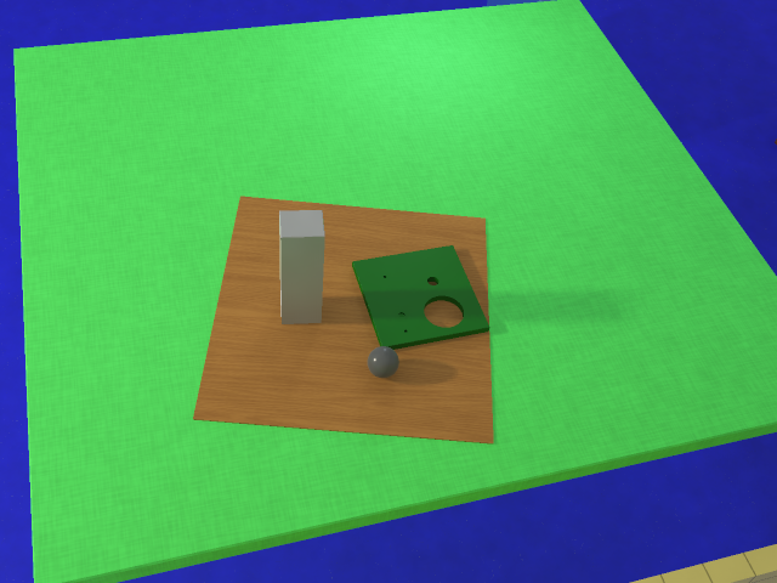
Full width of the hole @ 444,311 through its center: 54 millimeters
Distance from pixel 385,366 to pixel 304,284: 142 millimeters
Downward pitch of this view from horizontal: 50°
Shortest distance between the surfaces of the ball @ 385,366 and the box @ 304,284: 88 millimeters
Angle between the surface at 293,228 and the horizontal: 0°
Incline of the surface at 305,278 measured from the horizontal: 90°
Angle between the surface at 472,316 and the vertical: 90°
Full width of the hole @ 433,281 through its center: 16 millimeters
